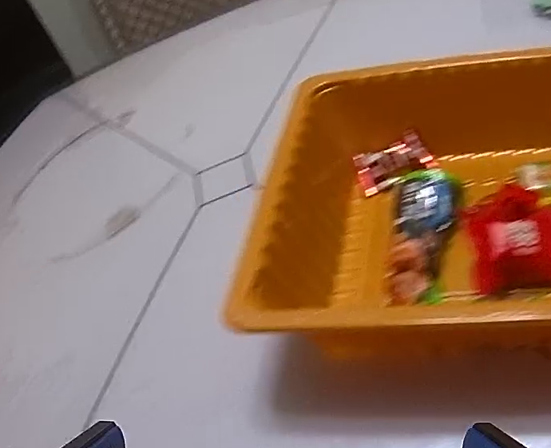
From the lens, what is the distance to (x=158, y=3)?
1.284 m

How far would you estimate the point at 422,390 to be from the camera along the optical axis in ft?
0.966

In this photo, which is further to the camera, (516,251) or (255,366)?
(255,366)

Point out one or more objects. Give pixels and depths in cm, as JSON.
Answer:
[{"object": "orange tray", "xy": [287, 246], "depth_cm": 33.0}, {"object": "wrapped snacks", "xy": [513, 239], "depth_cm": 29.8}]

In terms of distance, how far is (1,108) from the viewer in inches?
116.73

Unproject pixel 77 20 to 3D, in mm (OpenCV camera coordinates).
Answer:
(-543, -569, 1518)

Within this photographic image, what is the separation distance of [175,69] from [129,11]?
71.7 centimetres

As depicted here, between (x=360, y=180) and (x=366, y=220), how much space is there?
0.130 ft

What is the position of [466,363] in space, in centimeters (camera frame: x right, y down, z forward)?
(10.0, 7.2, 29.5)

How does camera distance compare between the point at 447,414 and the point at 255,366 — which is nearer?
the point at 447,414

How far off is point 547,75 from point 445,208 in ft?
0.381

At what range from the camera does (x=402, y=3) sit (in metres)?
0.610

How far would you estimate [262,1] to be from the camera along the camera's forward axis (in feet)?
2.434

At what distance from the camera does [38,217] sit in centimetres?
55.7

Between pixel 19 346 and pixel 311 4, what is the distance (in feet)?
1.633

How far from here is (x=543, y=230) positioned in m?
0.303

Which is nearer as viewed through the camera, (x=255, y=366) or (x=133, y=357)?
(x=255, y=366)

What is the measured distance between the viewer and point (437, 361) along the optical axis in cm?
30.2
